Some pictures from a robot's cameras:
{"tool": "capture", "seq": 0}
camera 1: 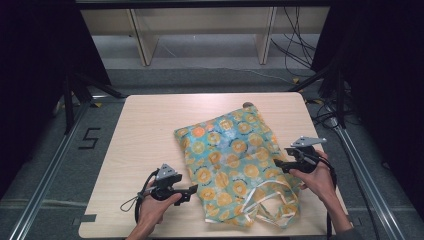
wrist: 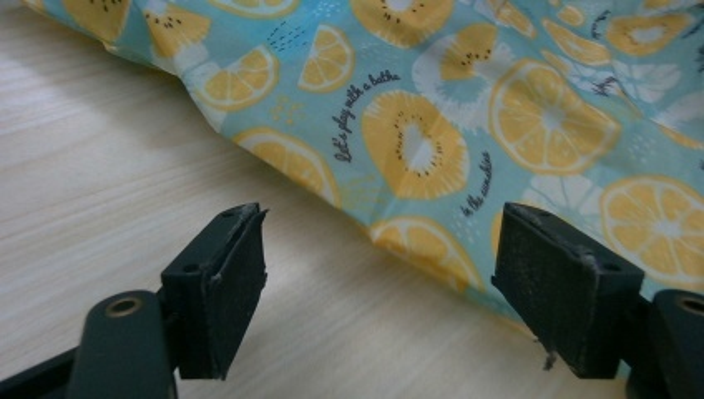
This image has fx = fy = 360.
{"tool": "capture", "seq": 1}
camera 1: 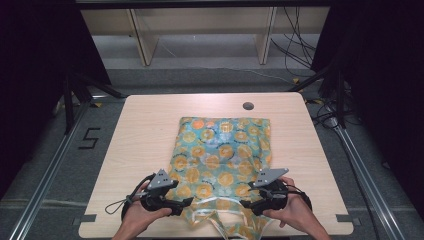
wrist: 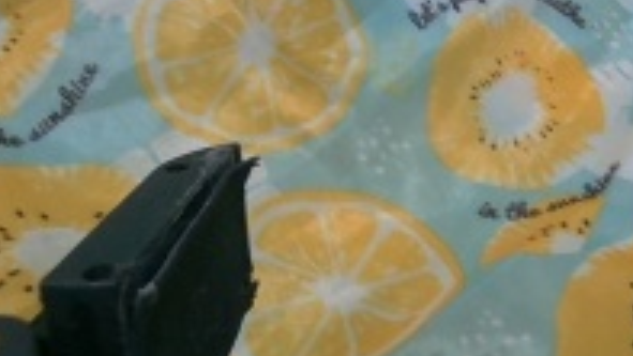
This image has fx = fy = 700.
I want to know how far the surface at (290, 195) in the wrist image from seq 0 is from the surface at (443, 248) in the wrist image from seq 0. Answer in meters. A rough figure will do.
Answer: 0.07 m
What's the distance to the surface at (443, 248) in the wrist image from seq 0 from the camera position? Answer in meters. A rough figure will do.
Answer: 0.13 m
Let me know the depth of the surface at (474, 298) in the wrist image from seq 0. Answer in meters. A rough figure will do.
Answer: 0.13 m
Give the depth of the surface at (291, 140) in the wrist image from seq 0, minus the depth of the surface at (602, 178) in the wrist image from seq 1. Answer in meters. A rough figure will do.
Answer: -0.02 m
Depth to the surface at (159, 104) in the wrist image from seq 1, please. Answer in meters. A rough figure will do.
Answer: 0.17 m
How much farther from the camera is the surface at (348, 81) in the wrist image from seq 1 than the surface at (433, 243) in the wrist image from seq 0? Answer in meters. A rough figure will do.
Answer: 0.04 m
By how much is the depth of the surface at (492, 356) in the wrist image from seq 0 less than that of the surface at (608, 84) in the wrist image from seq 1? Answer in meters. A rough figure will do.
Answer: 0.04 m
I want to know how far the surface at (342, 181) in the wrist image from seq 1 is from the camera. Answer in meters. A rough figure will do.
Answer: 0.16 m
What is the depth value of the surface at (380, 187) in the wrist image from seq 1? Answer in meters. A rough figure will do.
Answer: 0.16 m
